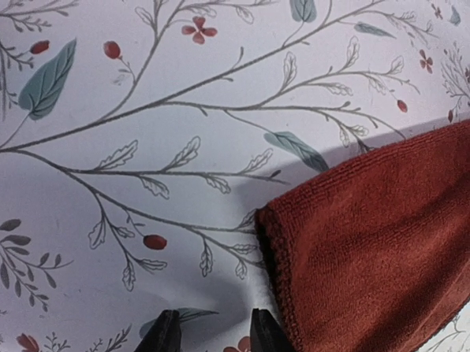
Work out how much the end effector should move sideways and vertically to point at the rust-brown towel located at x=365, y=244. (in cm)
Right 6.3 cm / up 2.2 cm
Relative to my gripper, is the floral table cover located at x=134, y=126 on the left or the right?
Left
Gripper vs the floral table cover located at x=134, y=126 in the camera picture: move up or move down to point straight at it?
Up
Does the TCP fall short of the floral table cover located at x=134, y=126 after 6 cm along its heading? Answer yes or no.
No
